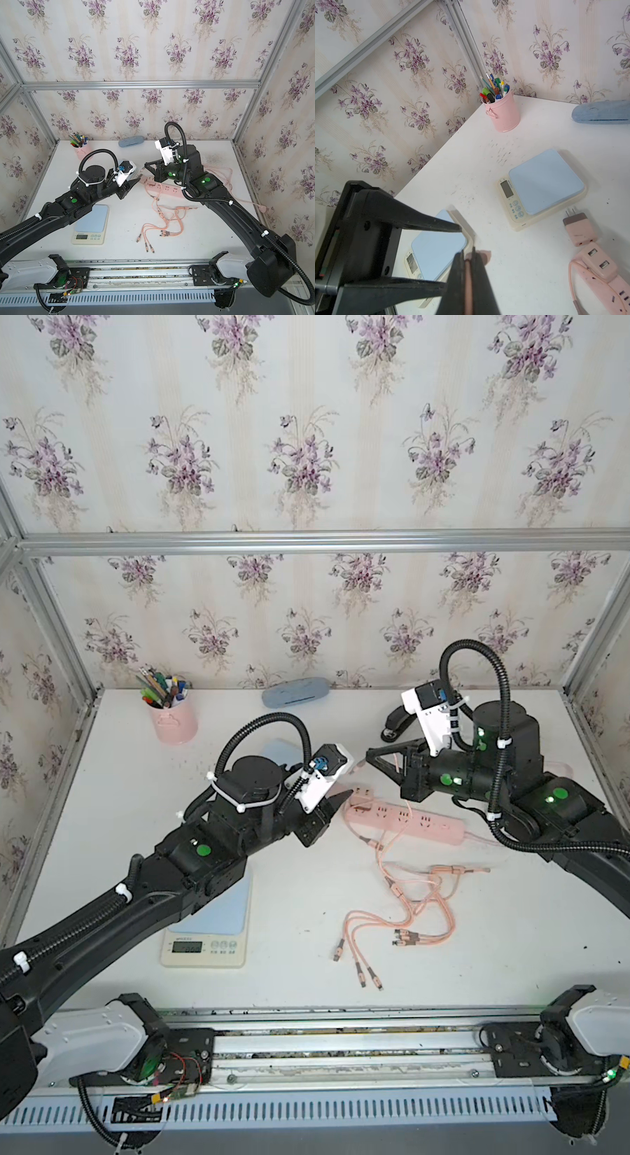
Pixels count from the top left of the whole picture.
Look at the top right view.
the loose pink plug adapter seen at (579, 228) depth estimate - 32.7 cm.
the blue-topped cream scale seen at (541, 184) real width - 16.7 cm.
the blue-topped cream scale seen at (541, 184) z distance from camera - 40.4 cm.
